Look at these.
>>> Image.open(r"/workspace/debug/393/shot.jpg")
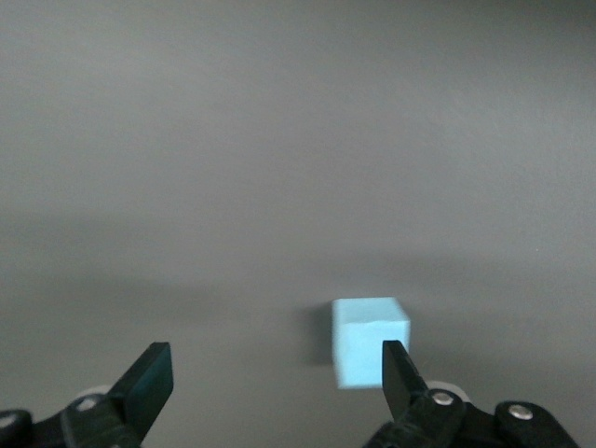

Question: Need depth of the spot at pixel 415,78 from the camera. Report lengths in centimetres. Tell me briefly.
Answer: The camera is 33.3 centimeters from the spot at pixel 415,78.

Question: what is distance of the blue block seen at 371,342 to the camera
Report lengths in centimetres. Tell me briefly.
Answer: 30.9 centimeters, roughly.

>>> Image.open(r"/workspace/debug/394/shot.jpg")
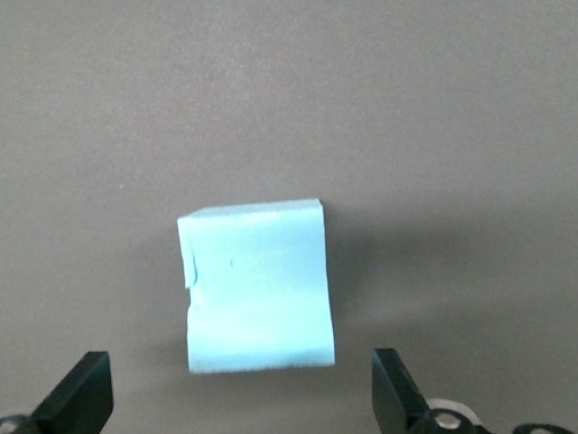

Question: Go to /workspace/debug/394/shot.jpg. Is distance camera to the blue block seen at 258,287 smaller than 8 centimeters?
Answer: no

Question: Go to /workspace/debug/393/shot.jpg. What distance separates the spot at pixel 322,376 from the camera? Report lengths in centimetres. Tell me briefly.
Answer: Around 38.4 centimeters.

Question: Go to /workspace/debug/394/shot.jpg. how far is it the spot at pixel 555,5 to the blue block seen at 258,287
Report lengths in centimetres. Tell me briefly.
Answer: The distance is about 19.5 centimeters.

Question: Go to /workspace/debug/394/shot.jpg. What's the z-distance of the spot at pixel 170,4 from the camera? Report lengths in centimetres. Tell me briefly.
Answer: 21.8 centimeters, roughly.

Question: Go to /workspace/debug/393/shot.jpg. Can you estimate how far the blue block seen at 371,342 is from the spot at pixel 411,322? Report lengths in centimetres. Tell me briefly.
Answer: approx 8.4 centimeters

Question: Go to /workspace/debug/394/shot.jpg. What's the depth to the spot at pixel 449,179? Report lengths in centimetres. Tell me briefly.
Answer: Looks like 22.4 centimeters.

